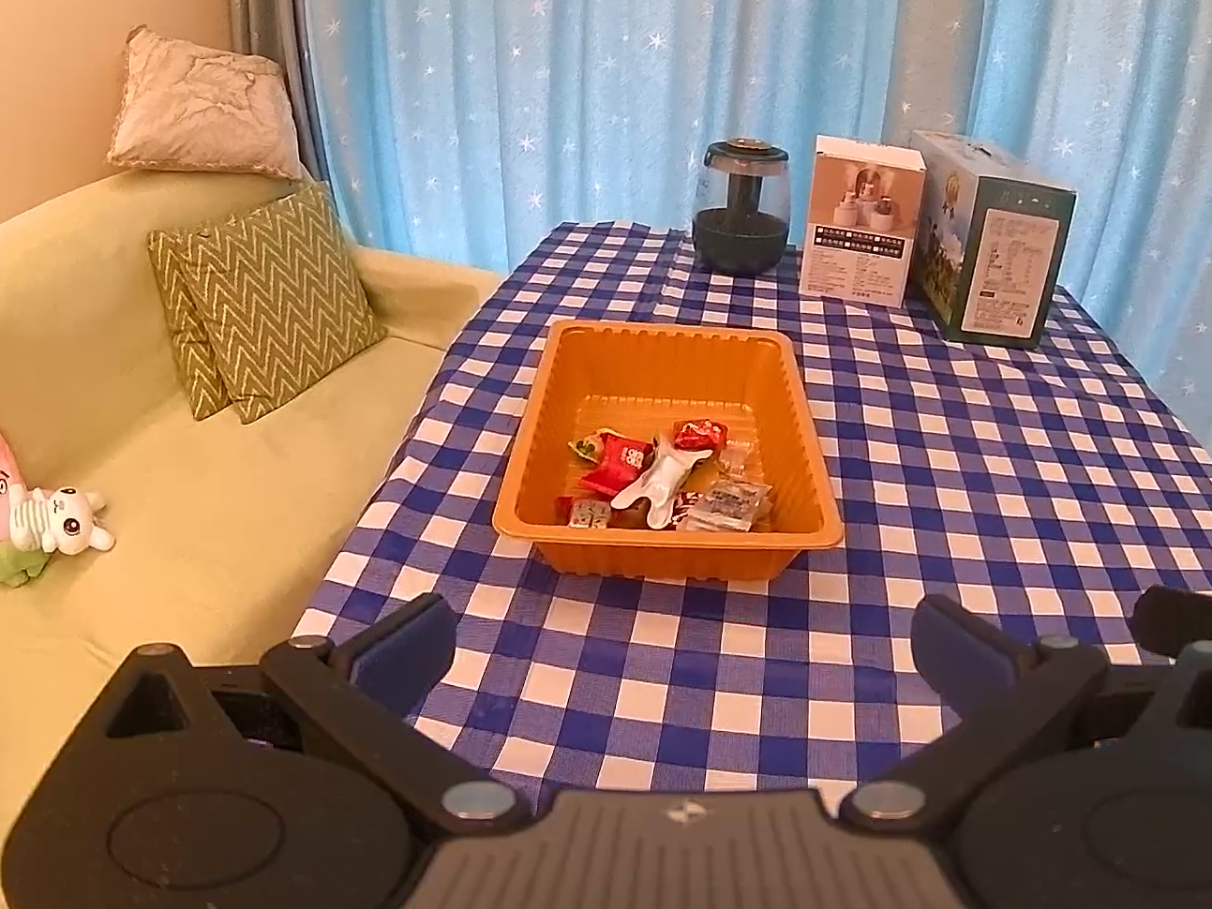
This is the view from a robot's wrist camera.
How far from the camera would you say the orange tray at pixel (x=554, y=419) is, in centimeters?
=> Roughly 54.0 centimeters.
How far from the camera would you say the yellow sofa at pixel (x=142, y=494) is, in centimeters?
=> Roughly 93.0 centimeters.
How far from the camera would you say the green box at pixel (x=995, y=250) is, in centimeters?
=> Roughly 71.4 centimeters.
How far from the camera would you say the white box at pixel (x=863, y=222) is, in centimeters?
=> Roughly 80.0 centimeters.
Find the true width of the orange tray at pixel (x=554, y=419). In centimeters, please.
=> Roughly 21.8 centimeters.
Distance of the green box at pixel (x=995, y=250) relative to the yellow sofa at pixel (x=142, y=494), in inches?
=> Roughly 52.4 inches.
